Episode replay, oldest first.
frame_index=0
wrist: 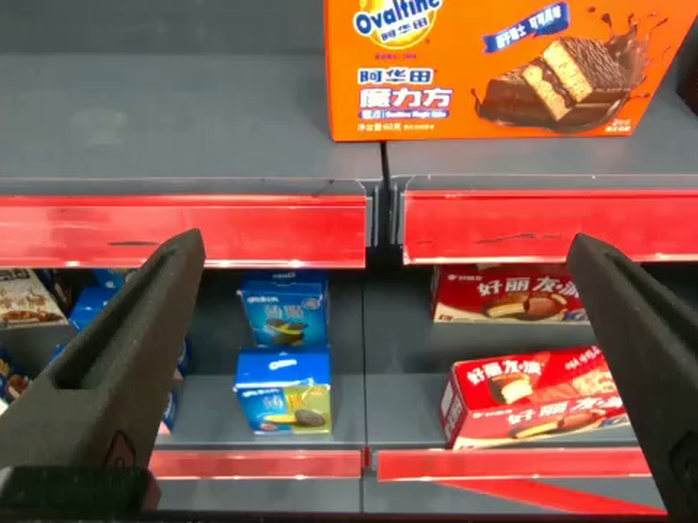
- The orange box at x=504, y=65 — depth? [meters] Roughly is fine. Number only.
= 0.24
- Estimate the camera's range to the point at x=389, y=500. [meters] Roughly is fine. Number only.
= 0.58
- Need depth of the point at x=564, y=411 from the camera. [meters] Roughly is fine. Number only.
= 0.49
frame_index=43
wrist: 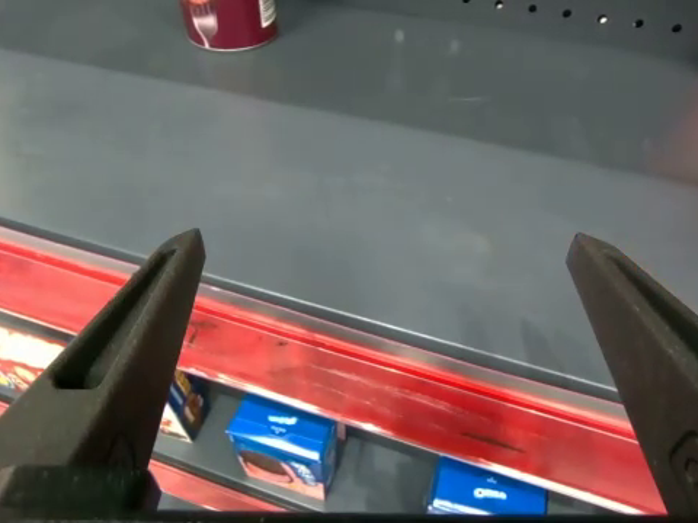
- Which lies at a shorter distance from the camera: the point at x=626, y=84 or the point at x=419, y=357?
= point at x=419, y=357
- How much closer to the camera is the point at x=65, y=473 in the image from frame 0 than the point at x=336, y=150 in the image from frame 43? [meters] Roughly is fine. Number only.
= 0.20
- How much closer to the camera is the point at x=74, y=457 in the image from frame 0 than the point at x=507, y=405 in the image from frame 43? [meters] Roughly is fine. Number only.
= 0.12
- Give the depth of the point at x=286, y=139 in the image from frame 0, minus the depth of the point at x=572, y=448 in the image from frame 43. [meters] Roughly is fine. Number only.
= 0.09
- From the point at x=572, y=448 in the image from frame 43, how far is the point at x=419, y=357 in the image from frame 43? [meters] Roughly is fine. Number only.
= 0.07
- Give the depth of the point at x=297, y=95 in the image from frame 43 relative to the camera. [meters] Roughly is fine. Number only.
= 0.30
